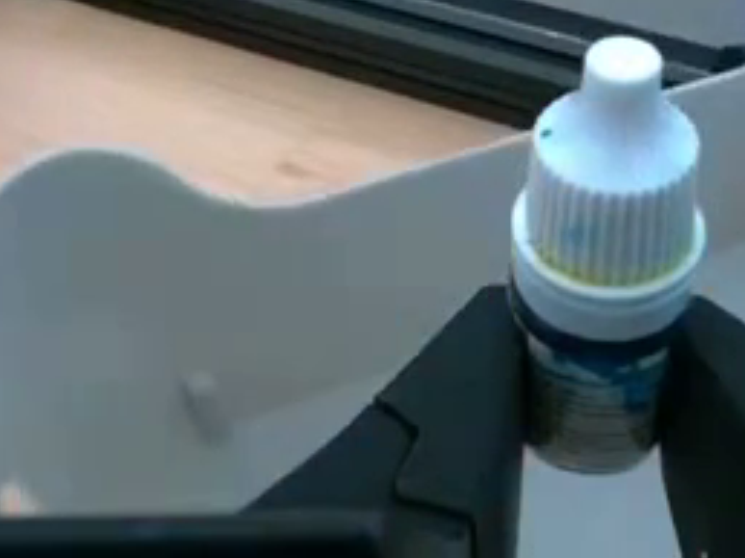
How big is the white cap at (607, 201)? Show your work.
Real size: about 2.7 cm
Edge pixels: (607, 39), (607, 339)
Size in pixels = 339 - 39 = 300 px
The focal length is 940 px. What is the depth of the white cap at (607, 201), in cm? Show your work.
Depth = focal length * real size / size in pixels = 940 * 2.7 / 300 = 8.5 cm
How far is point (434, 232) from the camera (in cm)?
17.8
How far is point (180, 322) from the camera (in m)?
0.162
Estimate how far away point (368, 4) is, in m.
0.274
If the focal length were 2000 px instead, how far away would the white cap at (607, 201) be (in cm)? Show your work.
Depth = focal length * real size / size in pixels = 2000 * 2.7 / 300 = 18.0 cm
